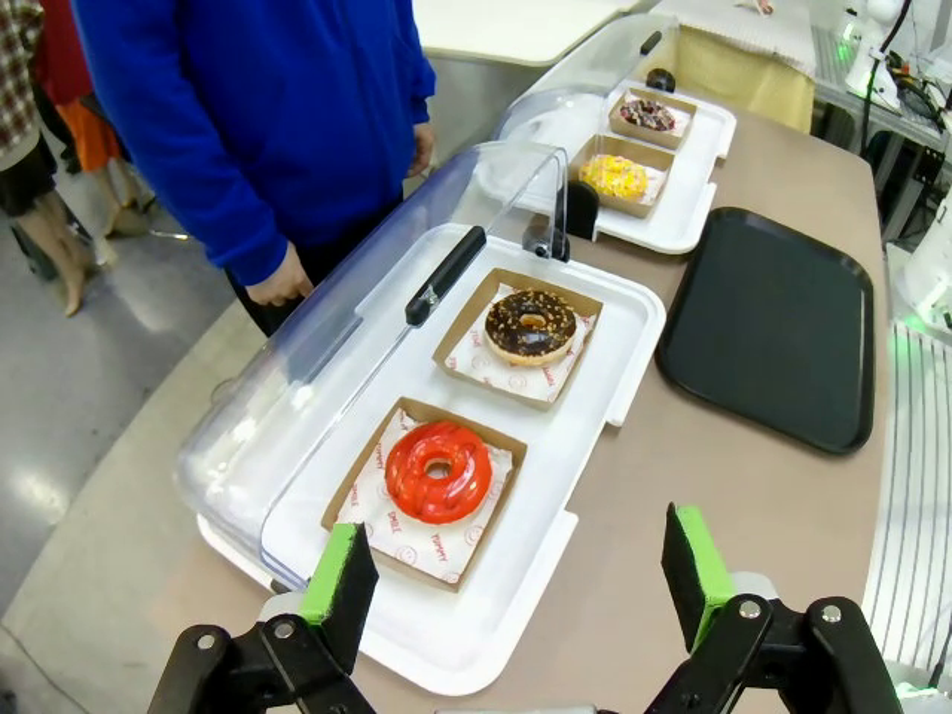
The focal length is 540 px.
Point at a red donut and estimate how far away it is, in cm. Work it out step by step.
Location: (438, 502)
Edge pixels: (387, 483), (489, 463)
Apparent size = √((489 − 387)² + (483 − 463)²) = 104 px
Actual size ≈ 8.8 cm
Depth = focal length × actual size ÷ apparent size = 540 × 8.8 ÷ 104 = 45.7 cm
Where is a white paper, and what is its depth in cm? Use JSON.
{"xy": [441, 551], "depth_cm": 43.8}
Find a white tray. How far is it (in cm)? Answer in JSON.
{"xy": [673, 229], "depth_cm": 66.6}
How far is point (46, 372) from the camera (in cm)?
183.6
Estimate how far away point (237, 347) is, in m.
1.836
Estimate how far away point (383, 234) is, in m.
0.419
